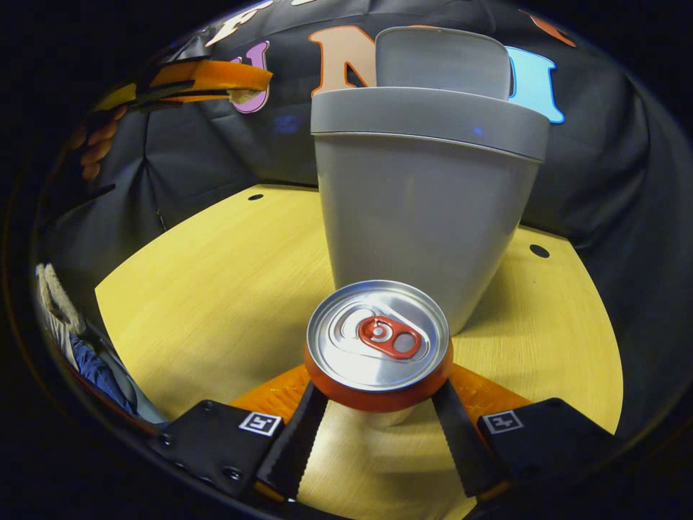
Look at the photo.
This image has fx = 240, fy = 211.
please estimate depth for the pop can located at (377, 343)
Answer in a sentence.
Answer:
In this image, the depth of the pop can located at (377, 343) is roughly 8.7 centimeters.
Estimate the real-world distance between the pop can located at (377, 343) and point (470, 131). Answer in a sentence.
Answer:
Point (470, 131) lies at a distance from the pop can located at (377, 343) of about 15.0 centimeters.
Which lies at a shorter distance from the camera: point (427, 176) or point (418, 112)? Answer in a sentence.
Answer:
When point (427, 176) and point (418, 112) are compared by distance to the camera, the closer is point (418, 112).
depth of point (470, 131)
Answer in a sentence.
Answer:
From the viewpoint of this photo, point (470, 131) is 11.1 centimeters away.
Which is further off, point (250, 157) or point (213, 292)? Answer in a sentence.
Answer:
In this photo, of point (250, 157) and point (213, 292), the more distant one is point (250, 157).
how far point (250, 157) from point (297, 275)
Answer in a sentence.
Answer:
Measured in 3D, the distance from point (250, 157) to point (297, 275) is 56.2 centimeters.
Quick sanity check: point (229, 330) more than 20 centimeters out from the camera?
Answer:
Yes.
